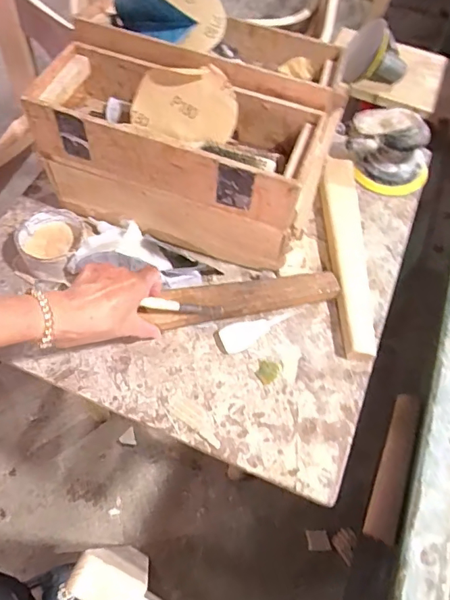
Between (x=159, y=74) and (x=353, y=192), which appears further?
(x=353, y=192)

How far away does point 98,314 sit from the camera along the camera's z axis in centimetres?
45.7

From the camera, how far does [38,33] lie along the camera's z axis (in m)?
0.857

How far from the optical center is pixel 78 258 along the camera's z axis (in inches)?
21.30

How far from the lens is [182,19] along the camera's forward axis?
1.782 feet

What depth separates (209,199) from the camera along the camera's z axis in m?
0.515

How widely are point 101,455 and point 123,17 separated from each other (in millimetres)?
911

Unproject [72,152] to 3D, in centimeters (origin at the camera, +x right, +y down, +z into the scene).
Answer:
(-17.4, -16.9, 52.4)

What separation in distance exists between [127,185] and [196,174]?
105 mm

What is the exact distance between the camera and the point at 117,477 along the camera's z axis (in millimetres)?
1075

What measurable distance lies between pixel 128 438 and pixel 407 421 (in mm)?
711

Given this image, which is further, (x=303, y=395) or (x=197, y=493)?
(x=197, y=493)

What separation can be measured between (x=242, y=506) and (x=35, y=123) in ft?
2.938

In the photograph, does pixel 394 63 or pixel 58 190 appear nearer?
pixel 58 190

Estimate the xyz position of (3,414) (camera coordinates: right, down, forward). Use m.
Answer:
(-0.547, 0.283, 1.130)

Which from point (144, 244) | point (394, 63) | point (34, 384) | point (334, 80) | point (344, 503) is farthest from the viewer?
point (34, 384)

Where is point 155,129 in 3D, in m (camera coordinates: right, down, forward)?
(-0.080, -0.195, 0.522)

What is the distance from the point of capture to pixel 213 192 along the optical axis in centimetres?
50.2

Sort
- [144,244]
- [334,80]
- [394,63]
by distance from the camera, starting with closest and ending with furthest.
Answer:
[334,80] → [144,244] → [394,63]

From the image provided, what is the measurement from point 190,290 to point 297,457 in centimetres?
22.7

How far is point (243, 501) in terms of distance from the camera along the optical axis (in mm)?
1050

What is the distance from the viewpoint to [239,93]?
0.510 m

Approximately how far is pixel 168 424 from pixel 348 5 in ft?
7.429
